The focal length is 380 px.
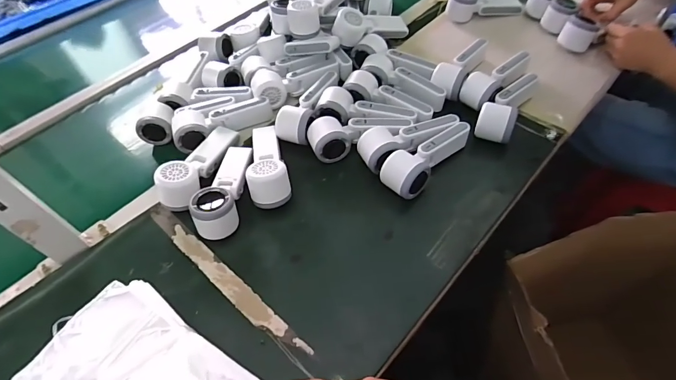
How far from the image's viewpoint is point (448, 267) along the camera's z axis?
50.1 cm

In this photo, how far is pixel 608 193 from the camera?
0.998m

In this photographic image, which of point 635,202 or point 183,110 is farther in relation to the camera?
point 635,202

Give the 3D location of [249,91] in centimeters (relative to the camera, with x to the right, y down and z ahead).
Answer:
(-15.8, -17.7, 69.3)

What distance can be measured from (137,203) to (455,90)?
1.801ft

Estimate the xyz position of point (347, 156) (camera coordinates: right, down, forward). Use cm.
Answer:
(1.6, -5.4, 61.4)

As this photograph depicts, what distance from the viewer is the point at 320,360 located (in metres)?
0.444

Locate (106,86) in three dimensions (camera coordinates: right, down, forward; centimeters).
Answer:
(-47.0, -21.1, 79.8)

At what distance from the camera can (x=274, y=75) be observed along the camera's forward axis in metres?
0.706

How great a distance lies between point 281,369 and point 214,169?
31.4 centimetres

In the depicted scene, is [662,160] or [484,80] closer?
[484,80]

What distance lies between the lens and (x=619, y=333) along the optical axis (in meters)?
1.014

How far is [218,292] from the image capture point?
1.656ft

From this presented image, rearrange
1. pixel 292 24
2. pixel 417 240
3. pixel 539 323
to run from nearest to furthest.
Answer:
pixel 417 240, pixel 539 323, pixel 292 24

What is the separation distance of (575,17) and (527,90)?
0.212 metres

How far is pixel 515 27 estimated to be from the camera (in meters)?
0.821

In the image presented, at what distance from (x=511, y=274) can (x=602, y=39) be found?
497 millimetres

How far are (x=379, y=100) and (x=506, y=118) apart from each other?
8.26 inches

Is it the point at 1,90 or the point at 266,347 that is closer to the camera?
the point at 266,347

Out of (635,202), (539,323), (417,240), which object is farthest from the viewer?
(635,202)

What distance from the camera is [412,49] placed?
2.679ft

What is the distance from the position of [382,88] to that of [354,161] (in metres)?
0.149

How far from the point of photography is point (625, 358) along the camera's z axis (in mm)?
1043
